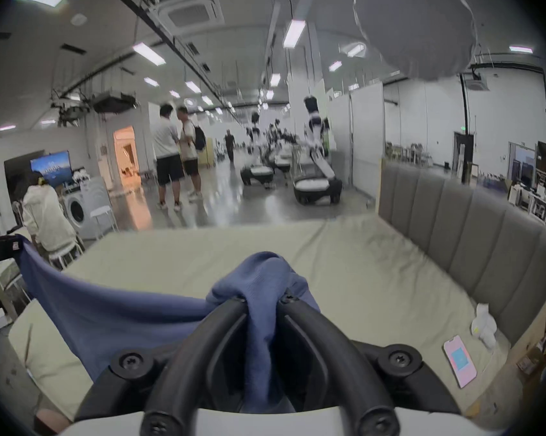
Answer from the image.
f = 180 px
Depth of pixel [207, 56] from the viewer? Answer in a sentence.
The scene depth at pixel [207, 56] is 5.22 m.
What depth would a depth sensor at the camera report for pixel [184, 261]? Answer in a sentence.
Looking through the camera, pixel [184, 261] is about 0.77 m away.
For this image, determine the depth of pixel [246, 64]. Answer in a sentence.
From where the picture was taken, pixel [246, 64] is about 5.97 m away.
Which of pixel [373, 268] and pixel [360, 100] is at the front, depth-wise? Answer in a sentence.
Measured from the camera, the closer of pixel [373, 268] and pixel [360, 100] is pixel [373, 268].
